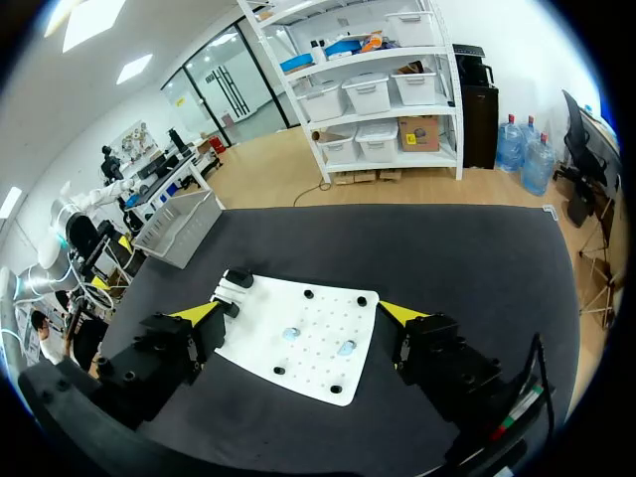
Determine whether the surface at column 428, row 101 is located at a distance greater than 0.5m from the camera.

Yes

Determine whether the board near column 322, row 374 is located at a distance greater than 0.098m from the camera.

Yes

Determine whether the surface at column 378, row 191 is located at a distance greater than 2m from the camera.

No

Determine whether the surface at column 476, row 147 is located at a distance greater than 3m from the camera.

No

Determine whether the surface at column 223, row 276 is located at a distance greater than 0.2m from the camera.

Yes

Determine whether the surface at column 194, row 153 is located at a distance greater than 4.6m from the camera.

No

